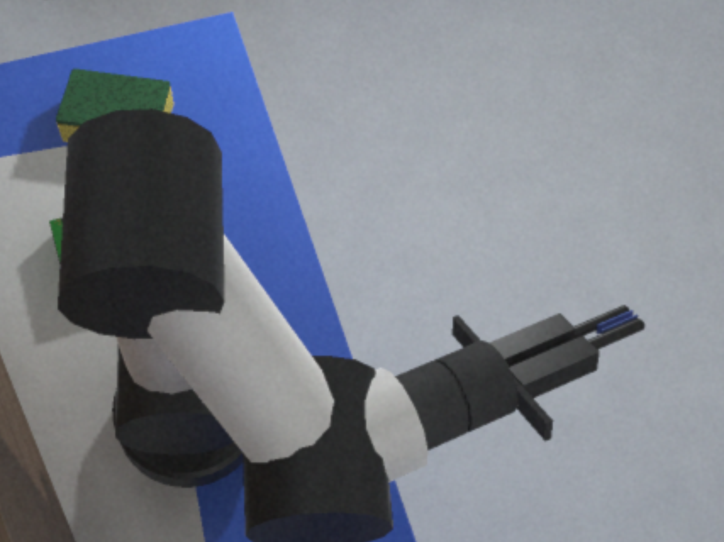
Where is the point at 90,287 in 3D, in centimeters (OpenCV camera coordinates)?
(-16.0, 0.9, 62.1)

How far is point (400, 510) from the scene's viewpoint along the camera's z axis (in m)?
0.958

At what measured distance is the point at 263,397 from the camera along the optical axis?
27.32 inches

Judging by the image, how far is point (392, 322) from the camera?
199.9 centimetres

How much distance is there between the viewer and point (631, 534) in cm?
184.4

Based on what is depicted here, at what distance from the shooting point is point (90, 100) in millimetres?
1097

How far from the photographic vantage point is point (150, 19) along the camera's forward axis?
7.555 feet

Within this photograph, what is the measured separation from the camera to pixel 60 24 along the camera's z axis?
7.489 ft

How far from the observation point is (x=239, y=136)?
1135 mm

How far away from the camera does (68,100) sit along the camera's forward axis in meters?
1.095
